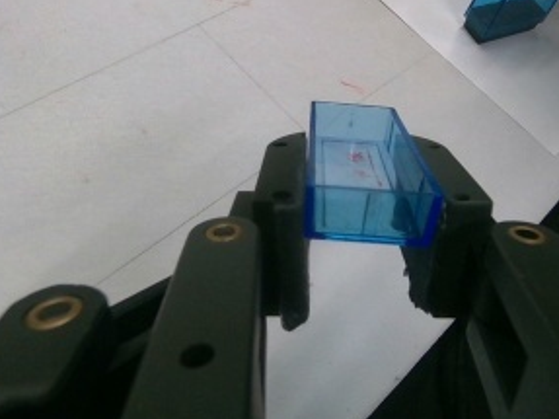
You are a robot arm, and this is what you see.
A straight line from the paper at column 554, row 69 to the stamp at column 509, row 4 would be 5 centimetres long.
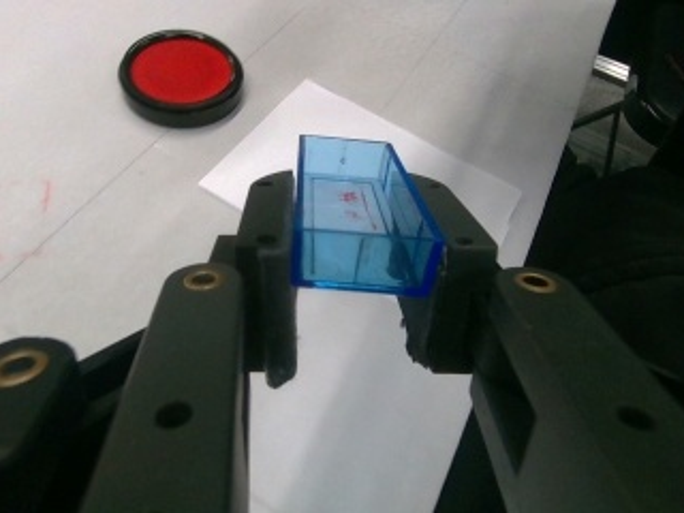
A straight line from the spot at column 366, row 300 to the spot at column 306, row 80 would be 15 centimetres long.
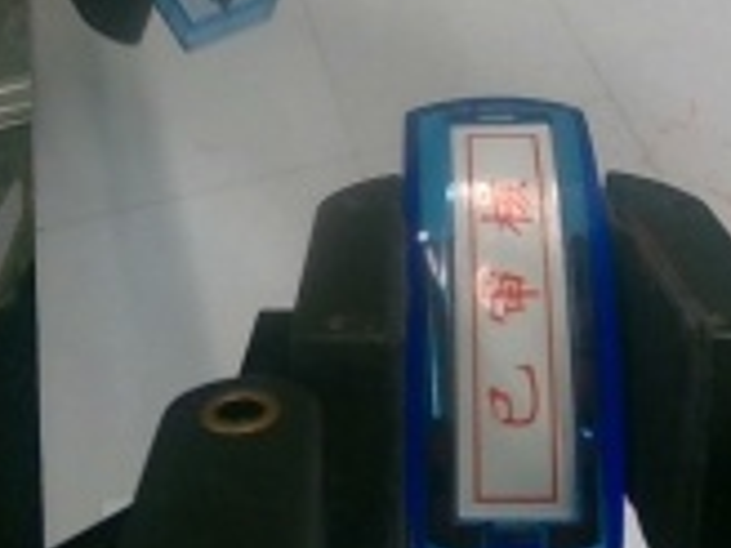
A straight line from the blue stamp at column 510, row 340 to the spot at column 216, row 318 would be 21 centimetres long.
